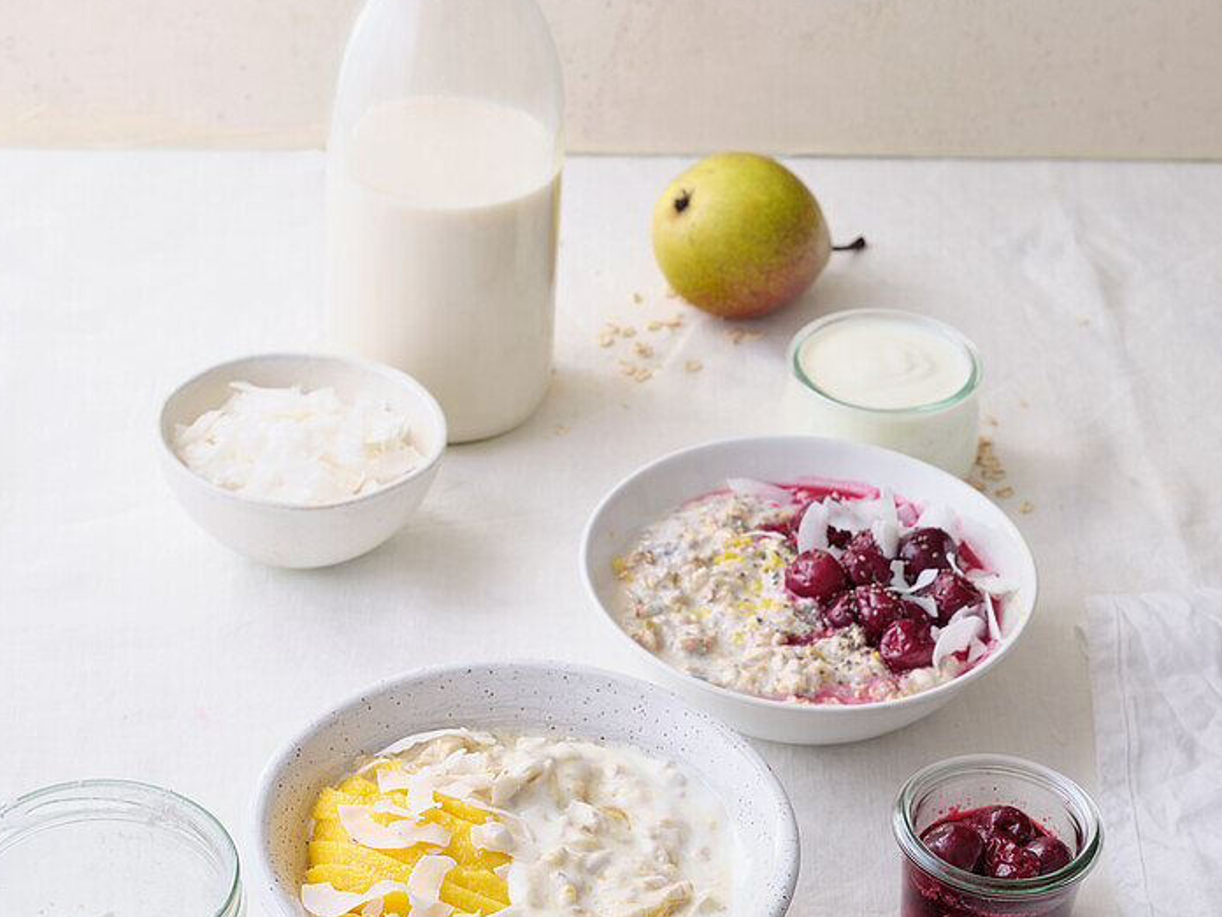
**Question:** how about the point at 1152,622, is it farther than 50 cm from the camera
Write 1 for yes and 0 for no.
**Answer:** 1

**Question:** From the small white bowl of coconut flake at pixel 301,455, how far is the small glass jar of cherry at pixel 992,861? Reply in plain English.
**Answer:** They're about 29.5 cm apart.

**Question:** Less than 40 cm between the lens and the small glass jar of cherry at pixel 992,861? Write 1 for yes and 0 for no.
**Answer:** 0

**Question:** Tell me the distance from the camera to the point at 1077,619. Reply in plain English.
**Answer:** That's 103.1 cm.

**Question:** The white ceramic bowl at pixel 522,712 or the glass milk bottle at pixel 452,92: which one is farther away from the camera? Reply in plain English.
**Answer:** The glass milk bottle is further.

